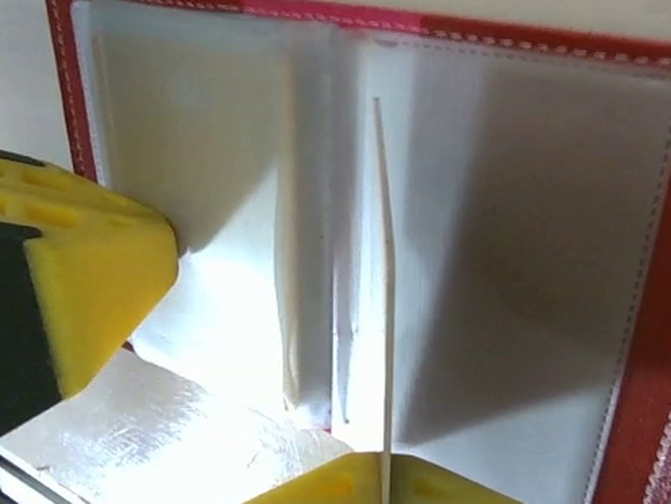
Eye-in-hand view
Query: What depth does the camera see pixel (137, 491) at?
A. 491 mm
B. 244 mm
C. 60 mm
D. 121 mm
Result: B
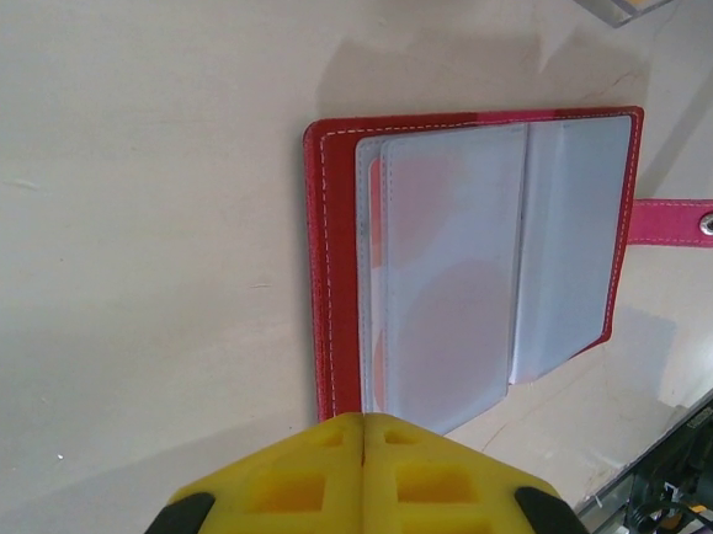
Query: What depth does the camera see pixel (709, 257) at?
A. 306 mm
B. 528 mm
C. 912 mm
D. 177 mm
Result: A
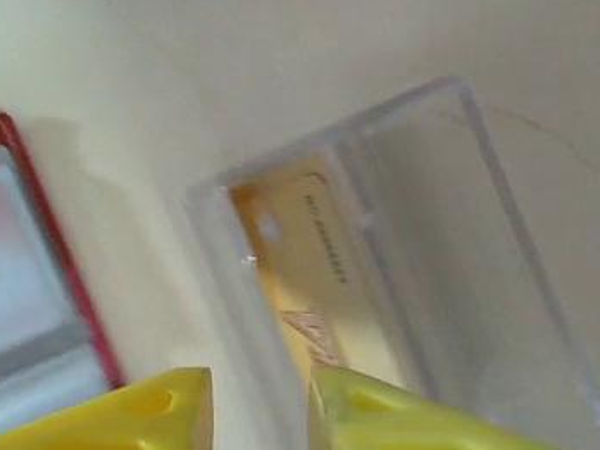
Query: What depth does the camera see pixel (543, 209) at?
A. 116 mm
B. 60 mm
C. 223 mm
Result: C
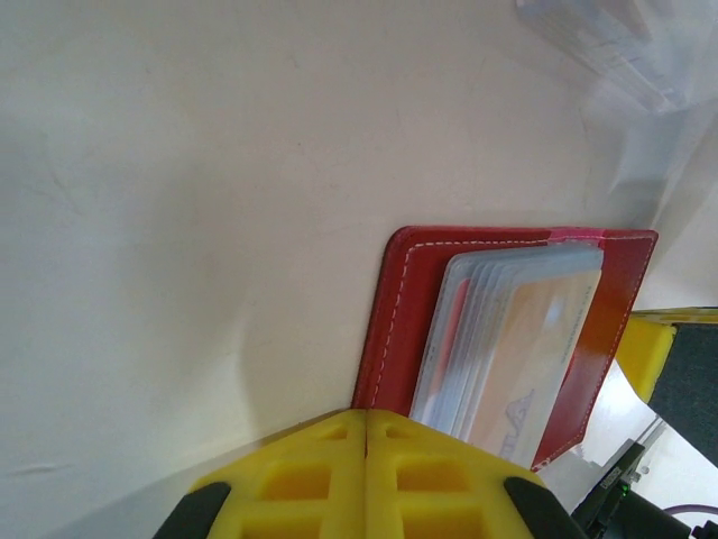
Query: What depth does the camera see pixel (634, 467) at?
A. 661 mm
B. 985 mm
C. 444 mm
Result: C
